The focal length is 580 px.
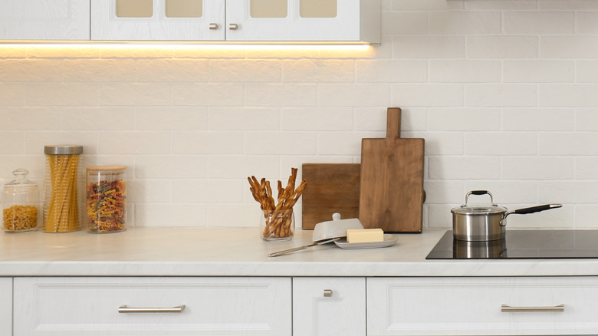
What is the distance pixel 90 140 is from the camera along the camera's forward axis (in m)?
2.43

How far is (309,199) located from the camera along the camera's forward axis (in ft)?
7.82

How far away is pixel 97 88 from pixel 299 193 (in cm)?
98

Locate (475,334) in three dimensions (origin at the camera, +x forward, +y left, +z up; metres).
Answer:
(1.75, -0.54, -0.50)

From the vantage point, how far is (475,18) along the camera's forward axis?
236cm

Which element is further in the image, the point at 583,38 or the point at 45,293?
the point at 583,38

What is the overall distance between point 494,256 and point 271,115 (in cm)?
106

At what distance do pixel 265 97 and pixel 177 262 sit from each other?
89 cm

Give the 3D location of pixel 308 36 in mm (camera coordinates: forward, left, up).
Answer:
(2035, -34, 462)

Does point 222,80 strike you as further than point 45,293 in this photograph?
Yes

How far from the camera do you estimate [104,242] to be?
2.09 metres

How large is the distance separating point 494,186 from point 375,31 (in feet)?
2.63

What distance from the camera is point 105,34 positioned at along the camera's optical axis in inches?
80.5

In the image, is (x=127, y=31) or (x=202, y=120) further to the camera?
(x=202, y=120)

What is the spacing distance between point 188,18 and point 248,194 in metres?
0.76

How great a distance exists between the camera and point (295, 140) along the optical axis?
241 centimetres

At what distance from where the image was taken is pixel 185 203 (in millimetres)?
2438

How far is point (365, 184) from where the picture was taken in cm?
231

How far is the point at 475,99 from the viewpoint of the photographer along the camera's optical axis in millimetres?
2369

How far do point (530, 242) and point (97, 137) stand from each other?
175 centimetres

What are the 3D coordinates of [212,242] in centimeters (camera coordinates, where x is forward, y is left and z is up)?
(211, 31, -27)
